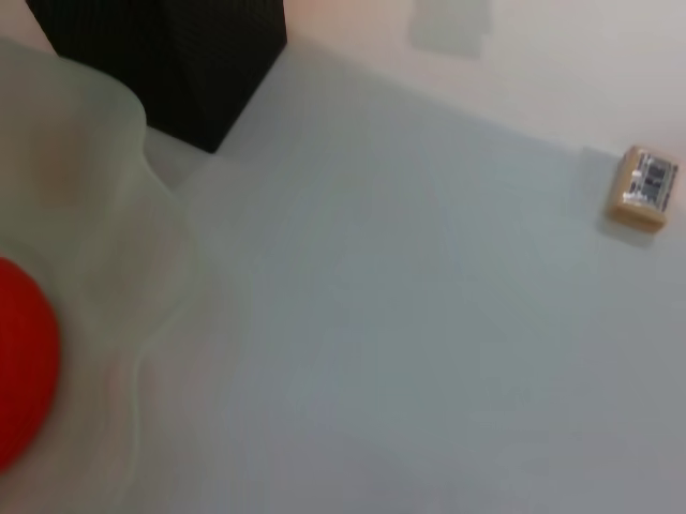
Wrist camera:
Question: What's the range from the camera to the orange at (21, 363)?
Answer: 0.235 metres

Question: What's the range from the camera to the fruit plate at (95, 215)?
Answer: 0.273 metres

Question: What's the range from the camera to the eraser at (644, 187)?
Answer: 0.278 metres

